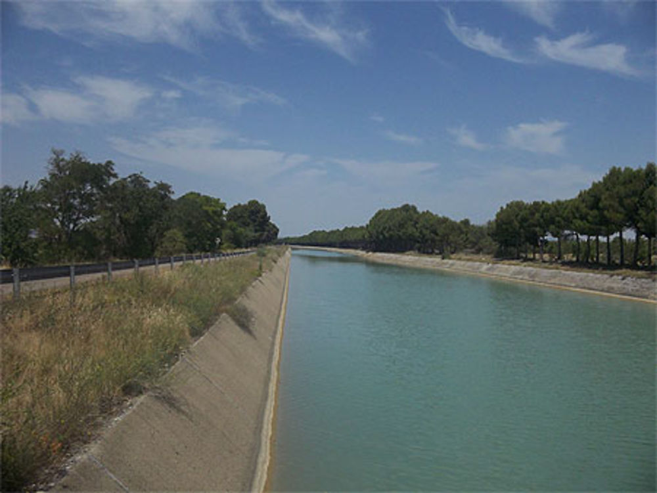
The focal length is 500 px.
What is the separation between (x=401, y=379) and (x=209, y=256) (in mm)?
23946

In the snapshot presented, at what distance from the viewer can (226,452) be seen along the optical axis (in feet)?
25.1

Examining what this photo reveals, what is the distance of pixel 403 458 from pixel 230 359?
4.54m

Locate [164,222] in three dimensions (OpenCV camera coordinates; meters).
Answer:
(-14.96, -2.22, 45.66)

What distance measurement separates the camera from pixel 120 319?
9312 mm

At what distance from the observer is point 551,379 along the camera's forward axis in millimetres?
14992

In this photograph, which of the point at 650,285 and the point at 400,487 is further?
the point at 650,285

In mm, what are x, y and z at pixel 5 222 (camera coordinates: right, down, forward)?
(-13668, -1029, 21172)

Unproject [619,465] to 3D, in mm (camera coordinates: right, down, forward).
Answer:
(5458, 4120, 9391)

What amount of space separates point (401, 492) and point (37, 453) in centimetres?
568

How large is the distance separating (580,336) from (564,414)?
11.6m

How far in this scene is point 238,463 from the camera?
7.82 m

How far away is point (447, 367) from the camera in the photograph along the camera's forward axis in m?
16.0

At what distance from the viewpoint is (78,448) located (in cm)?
517

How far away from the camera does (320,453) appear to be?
9602 millimetres

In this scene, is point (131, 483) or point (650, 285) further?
point (650, 285)

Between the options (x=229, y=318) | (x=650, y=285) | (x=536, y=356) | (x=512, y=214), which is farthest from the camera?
(x=512, y=214)

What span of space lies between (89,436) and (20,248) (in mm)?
19353

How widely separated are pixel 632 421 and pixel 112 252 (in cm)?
3543

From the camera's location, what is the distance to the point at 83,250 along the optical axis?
34.2m

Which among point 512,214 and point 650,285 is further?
point 512,214

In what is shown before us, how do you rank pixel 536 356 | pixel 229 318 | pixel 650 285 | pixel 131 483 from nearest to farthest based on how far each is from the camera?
pixel 131 483
pixel 229 318
pixel 536 356
pixel 650 285

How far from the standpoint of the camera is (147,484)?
17.6 ft
